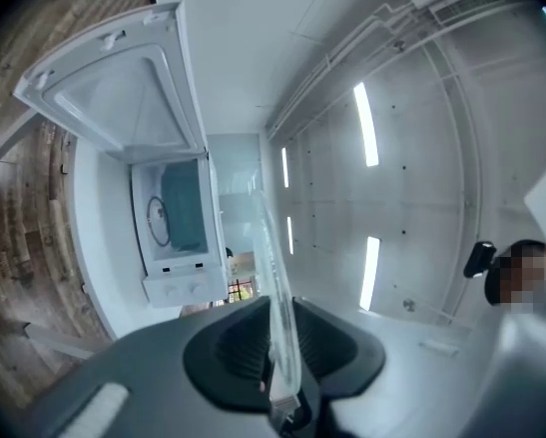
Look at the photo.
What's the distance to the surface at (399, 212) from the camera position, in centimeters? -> The depth is 202.1 cm.
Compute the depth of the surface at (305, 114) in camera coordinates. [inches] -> Approximately 145.9 in.
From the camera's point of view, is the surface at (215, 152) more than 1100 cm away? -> no
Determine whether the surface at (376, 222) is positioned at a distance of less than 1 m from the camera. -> no
